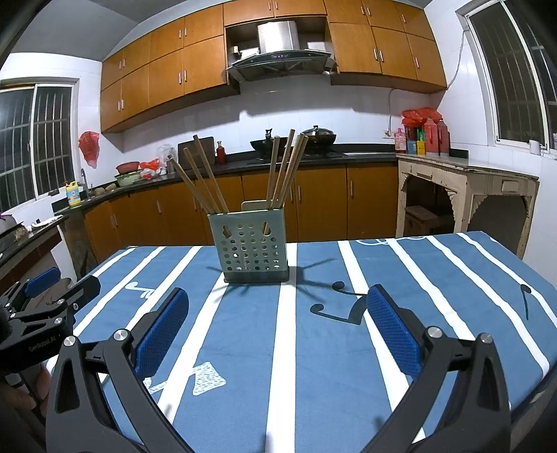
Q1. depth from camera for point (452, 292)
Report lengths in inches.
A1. 10.9 in

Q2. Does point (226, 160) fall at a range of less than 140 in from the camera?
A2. Yes

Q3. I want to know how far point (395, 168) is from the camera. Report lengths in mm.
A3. 1370 mm

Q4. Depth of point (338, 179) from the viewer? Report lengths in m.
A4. 1.462 m

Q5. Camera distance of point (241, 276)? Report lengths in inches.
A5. 15.8 in

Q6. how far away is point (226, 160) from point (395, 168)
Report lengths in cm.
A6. 154.0 cm

